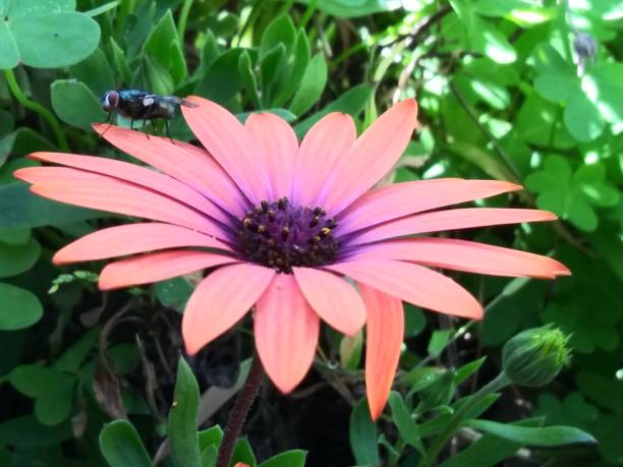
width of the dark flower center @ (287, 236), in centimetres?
Approx. 1.3 centimetres.
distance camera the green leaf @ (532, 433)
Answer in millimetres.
Approx. 192 millimetres.
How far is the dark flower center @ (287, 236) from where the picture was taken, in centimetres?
Approx. 18.9 centimetres.
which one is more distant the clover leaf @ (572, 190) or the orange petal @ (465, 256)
The clover leaf.
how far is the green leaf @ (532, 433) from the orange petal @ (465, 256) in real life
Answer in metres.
Approx. 0.039 metres.
